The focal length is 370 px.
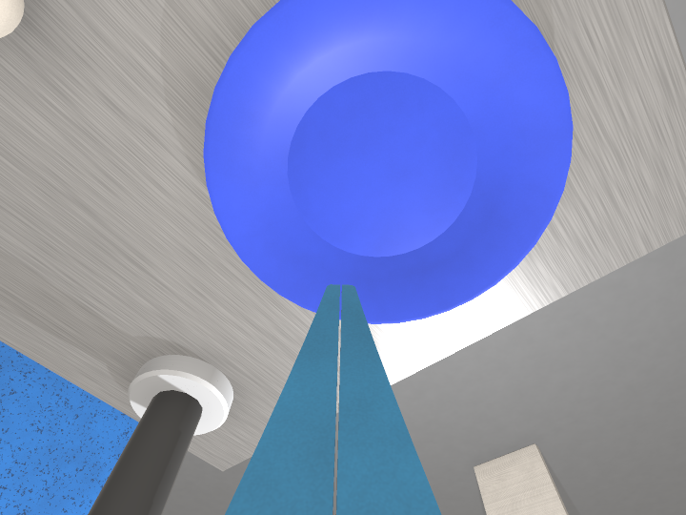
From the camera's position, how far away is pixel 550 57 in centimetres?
17.7

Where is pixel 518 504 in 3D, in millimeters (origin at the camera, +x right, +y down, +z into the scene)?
(764, 1074, 1587)

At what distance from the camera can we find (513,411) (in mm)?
1606

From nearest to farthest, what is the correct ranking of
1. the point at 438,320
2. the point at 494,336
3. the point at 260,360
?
1. the point at 438,320
2. the point at 260,360
3. the point at 494,336

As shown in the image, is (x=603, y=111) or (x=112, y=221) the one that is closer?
(x=603, y=111)

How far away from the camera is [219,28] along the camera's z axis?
0.196m

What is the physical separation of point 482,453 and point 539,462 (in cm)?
24.6

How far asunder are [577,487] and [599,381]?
2.697 feet

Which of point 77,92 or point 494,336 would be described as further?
point 494,336

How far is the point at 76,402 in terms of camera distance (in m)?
0.485

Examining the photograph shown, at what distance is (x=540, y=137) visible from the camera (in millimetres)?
202

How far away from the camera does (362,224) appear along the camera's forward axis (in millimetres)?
249

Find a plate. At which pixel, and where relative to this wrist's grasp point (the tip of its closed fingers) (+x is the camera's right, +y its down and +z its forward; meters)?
(388,150), offset (0.028, -0.077, 0.080)

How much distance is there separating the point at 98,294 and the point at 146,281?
0.044 m

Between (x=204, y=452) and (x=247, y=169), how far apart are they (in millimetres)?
334

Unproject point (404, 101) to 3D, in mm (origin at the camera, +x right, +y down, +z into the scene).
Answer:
(35, -89, 208)

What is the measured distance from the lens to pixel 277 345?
0.315 metres

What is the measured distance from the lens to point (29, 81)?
0.213 meters
